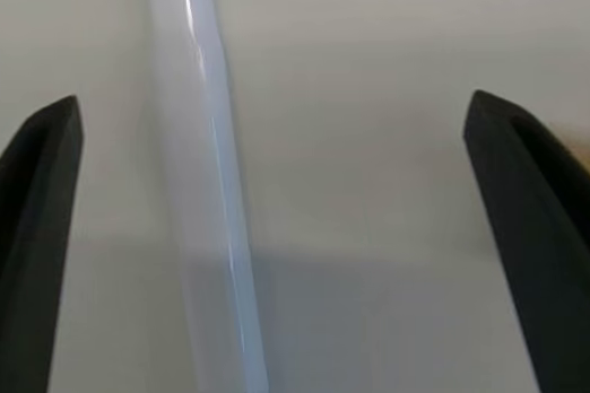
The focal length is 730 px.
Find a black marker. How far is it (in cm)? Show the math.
Pixel: (206, 211)
Endpoints: (173, 224), (246, 214)
Size in pixels = sqrt((246 - 173)^2 + (224 - 214)^2) = 74 px
Actual size: about 1.8 cm
Distance from the camera = focal length * actual size / size in pixels = 730 * 1.8 / 74 = 17.8 cm
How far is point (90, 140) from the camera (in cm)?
19.0
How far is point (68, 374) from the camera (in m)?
0.203
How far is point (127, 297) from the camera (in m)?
0.195
